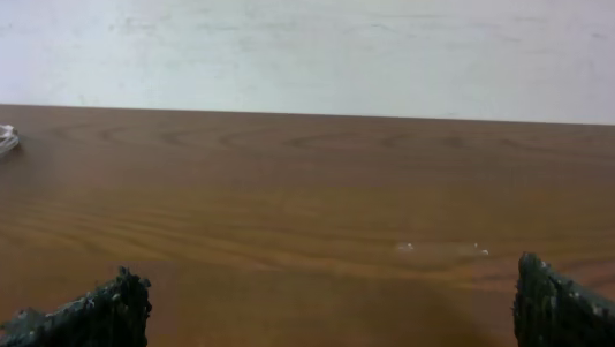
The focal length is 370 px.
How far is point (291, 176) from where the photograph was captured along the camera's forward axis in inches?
18.49

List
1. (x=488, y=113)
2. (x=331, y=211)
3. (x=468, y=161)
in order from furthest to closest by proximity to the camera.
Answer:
(x=488, y=113) → (x=468, y=161) → (x=331, y=211)

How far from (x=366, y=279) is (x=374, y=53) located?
36.8cm

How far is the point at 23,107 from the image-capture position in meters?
0.738

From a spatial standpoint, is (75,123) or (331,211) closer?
(331,211)

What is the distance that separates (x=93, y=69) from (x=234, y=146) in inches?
12.74

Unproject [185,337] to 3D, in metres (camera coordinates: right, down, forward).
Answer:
(-0.092, 0.124, 0.286)

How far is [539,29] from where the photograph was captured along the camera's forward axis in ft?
1.666

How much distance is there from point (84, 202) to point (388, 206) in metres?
0.357

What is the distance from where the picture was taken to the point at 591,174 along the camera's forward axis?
0.432 metres

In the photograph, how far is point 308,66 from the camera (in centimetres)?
59.1

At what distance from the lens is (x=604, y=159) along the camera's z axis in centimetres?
45.7

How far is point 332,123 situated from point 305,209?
0.225 meters

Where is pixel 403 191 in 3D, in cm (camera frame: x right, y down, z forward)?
(11.1, 2.1, 42.7)

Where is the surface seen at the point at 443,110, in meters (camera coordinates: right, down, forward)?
(0.219, -0.101, 0.589)

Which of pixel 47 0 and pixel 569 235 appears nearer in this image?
pixel 569 235

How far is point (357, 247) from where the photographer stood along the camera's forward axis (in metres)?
0.356

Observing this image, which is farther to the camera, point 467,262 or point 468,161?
point 468,161

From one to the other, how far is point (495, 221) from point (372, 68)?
307 millimetres

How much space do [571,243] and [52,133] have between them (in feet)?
2.456

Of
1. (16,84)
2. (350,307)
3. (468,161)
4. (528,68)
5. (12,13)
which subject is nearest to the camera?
(350,307)

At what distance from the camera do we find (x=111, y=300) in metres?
0.082

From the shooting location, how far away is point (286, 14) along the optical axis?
21.92 inches
